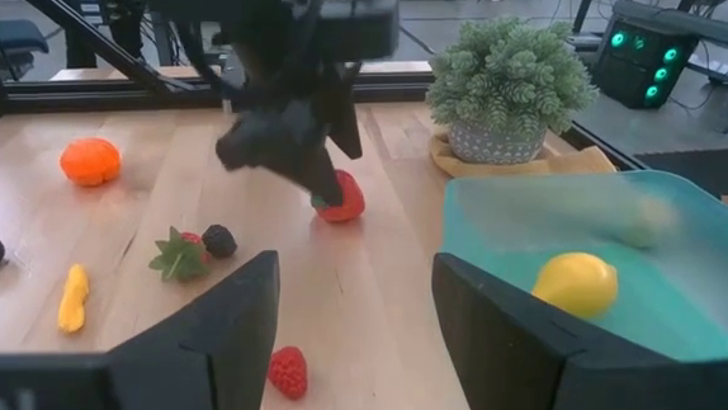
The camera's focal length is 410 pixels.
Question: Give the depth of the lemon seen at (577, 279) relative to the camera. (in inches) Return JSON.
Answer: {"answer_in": 10.2}

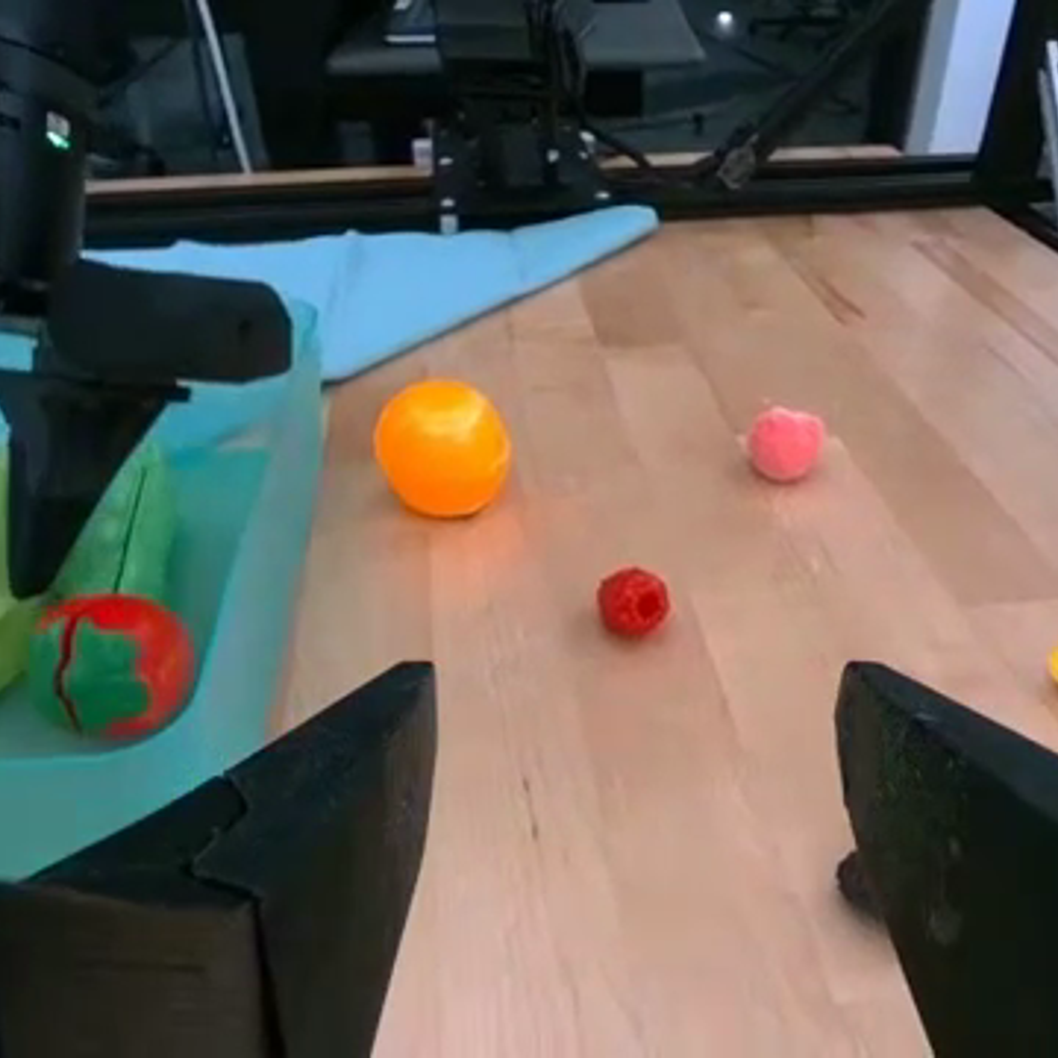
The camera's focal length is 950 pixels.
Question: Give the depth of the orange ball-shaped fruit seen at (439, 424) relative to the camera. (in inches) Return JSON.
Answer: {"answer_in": 14.6}

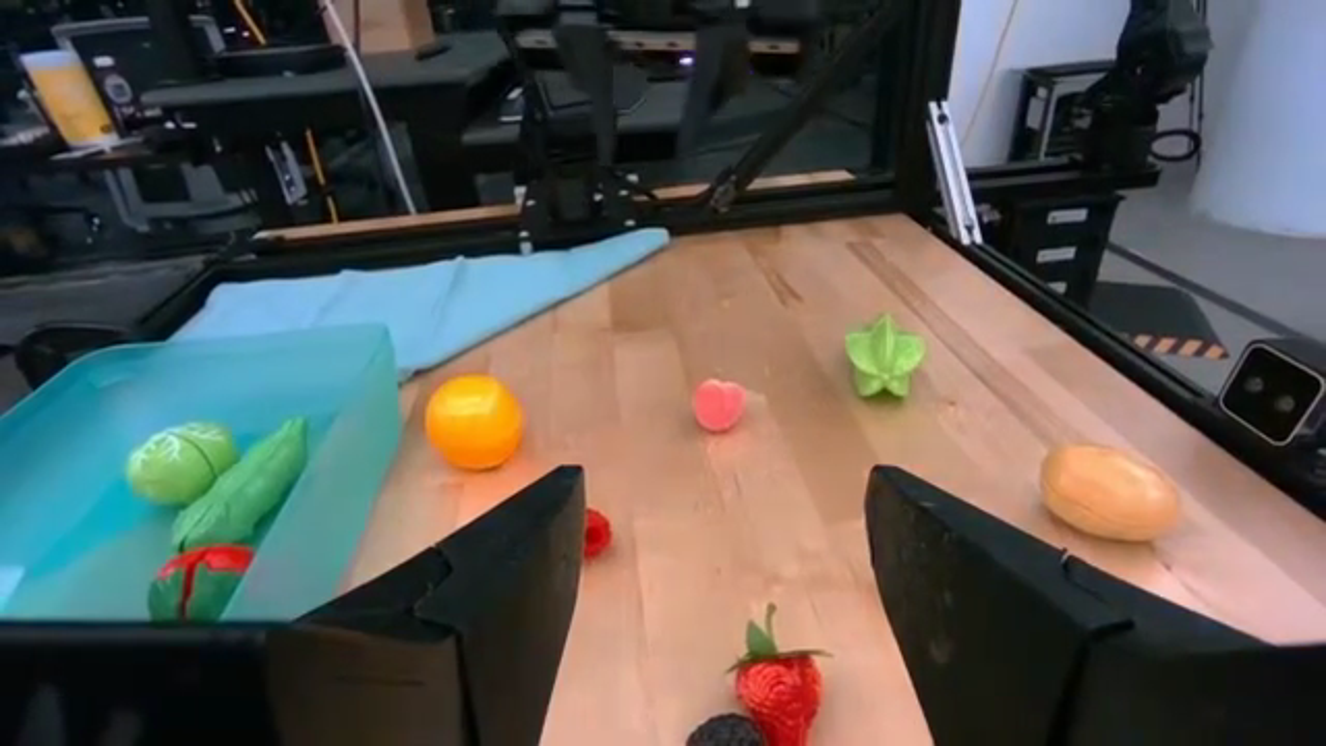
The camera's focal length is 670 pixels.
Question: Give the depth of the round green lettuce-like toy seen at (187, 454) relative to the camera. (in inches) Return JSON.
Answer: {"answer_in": 14.3}

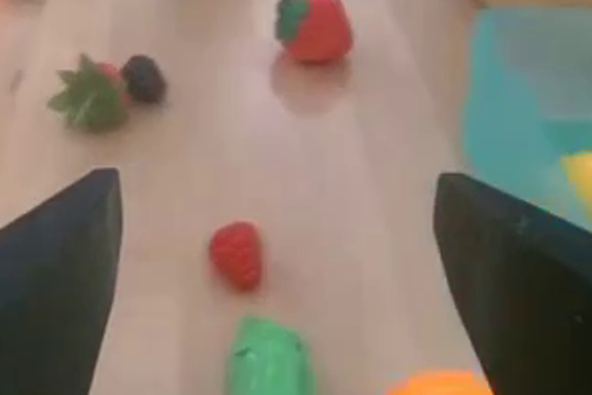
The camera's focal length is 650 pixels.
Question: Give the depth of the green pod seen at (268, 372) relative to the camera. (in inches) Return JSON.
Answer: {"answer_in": 8.6}

